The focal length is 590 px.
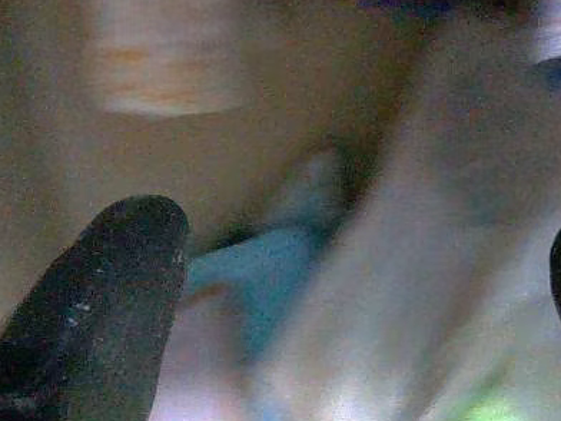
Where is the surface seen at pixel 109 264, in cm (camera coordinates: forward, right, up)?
(7.5, -2.1, -0.7)

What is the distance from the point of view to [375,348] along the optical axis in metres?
0.43

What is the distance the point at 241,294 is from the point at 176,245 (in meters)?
0.47

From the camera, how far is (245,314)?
550 mm

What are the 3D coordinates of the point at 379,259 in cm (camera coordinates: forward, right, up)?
(44.4, 7.6, -3.8)

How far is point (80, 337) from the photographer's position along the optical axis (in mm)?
64

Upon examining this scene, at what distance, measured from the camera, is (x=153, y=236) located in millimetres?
88

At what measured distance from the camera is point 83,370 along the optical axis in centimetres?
6.4

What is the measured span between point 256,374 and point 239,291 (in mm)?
84

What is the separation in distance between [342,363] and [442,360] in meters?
0.10

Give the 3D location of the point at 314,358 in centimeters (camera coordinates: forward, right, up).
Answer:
(47.2, 2.7, -11.9)

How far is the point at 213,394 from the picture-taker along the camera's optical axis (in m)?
0.52

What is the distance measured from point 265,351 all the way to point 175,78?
267mm

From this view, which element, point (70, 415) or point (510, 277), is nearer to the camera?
point (70, 415)

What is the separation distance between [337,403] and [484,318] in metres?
0.16

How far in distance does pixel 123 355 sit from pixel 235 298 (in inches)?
19.27

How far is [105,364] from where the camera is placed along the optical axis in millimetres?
70

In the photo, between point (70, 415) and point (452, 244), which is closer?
point (70, 415)

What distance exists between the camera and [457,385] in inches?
14.23

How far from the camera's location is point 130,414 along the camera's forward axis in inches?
3.20
